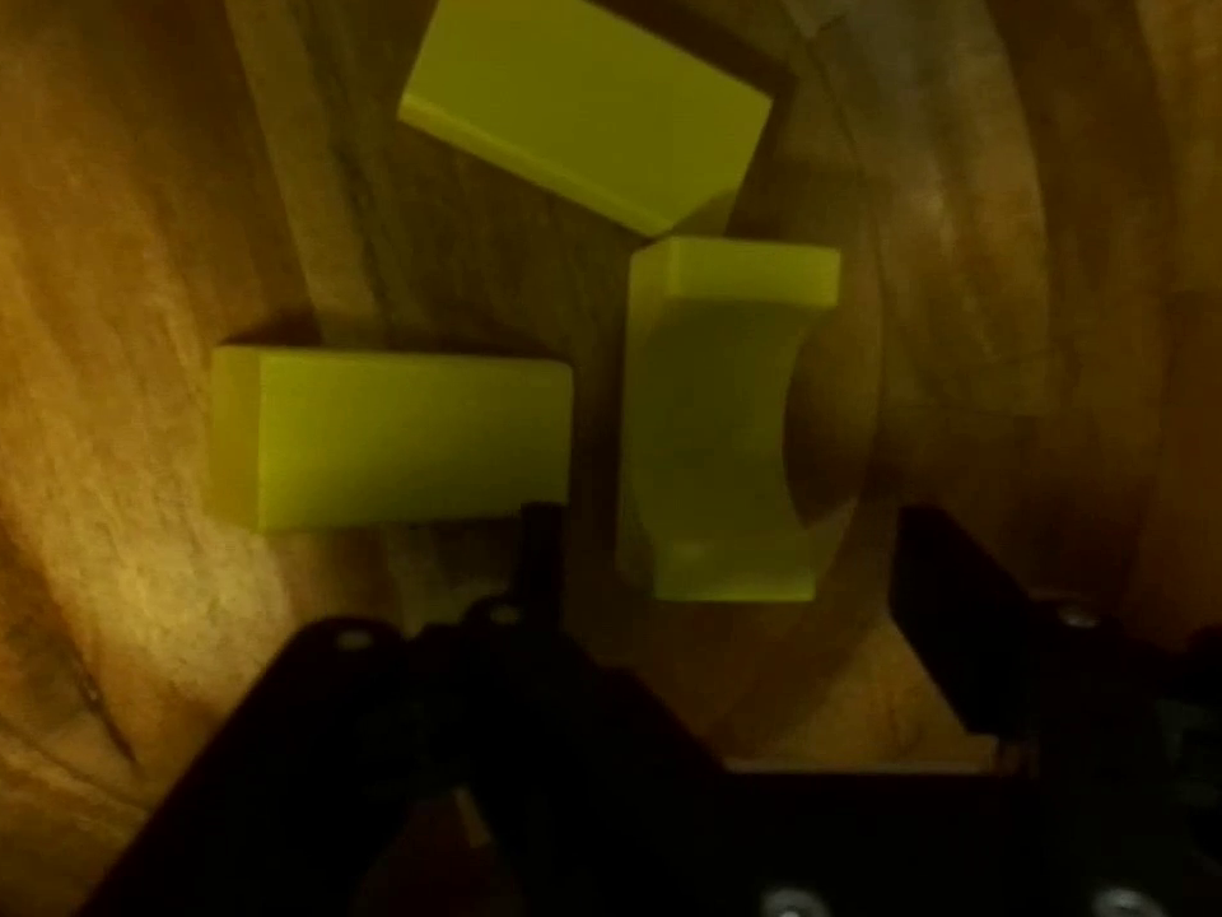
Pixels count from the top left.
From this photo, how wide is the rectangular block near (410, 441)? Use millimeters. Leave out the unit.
29

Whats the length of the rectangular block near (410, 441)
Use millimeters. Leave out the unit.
63

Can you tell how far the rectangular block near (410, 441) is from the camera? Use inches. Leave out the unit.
6.2

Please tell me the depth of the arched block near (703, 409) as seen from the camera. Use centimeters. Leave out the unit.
17.3

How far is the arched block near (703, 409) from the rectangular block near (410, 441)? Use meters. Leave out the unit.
0.054

